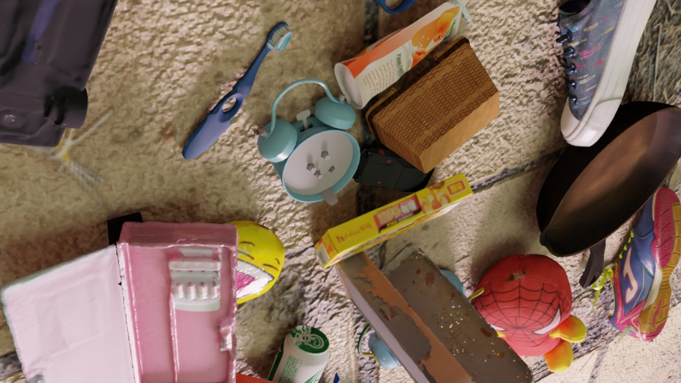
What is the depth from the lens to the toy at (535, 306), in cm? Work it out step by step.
Opposite edges: (488, 269), (570, 364)
Real size across the view: about 16.5 cm
Size in pixels = sqrt((570 - 488)^2 + (364 - 269)^2) = 125 px
Focal length: about 700 px
Depth = focal length * real size / size in pixels = 700 * 16.5 / 125 = 92.4 cm
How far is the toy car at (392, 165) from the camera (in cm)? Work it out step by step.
Opposite edges: (361, 151), (426, 183)
Real size across the view: about 6.9 cm
Size in pixels = sqrt((426 - 361)^2 + (183 - 151)^2) = 72 px
Depth = focal length * real size / size in pixels = 700 * 6.9 / 72 = 67.1 cm
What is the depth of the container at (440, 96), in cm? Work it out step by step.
Opposite edges: (380, 143), (480, 61)
Real size across the view: about 11.4 cm
Size in pixels = sqrt((480 - 380)^2 + (143 - 61)^2) = 129 px
Depth = focal length * real size / size in pixels = 700 * 11.4 / 129 = 61.9 cm
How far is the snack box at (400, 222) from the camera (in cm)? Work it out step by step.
Opposite edges: (316, 254), (468, 184)
Real size across the view: about 16.5 cm
Size in pixels = sqrt((468 - 316)^2 + (254 - 184)^2) = 167 px
Depth = focal length * real size / size in pixels = 700 * 16.5 / 167 = 69.2 cm
